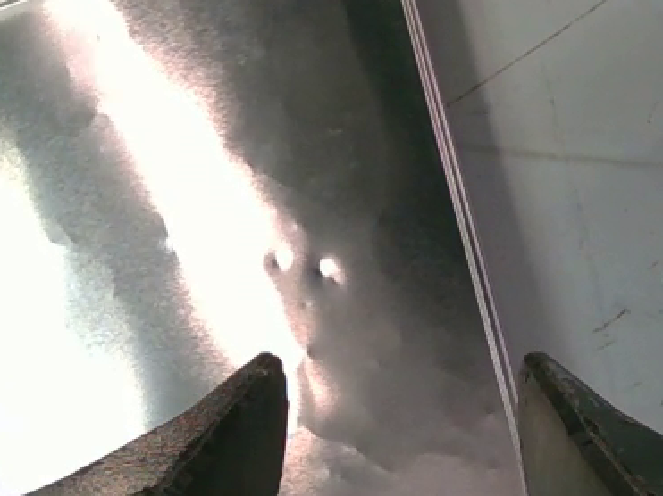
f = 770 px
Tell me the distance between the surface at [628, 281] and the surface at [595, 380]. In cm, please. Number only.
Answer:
2.8
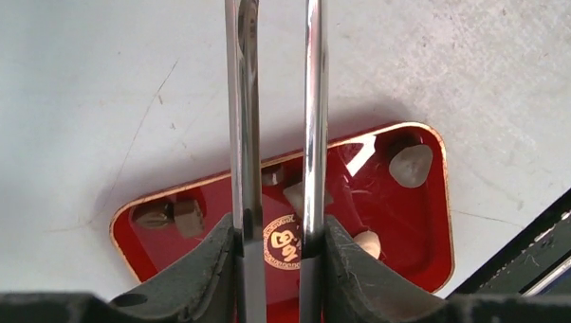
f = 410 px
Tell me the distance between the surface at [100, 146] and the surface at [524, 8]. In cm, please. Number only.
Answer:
29.0
